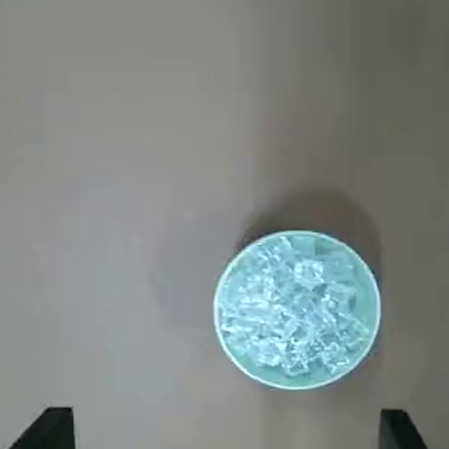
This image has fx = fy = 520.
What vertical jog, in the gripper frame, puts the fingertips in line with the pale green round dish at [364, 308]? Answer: Down: 3.3 cm.
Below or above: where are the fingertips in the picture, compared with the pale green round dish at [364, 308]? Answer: Below.
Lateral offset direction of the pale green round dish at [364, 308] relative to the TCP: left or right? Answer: Right.
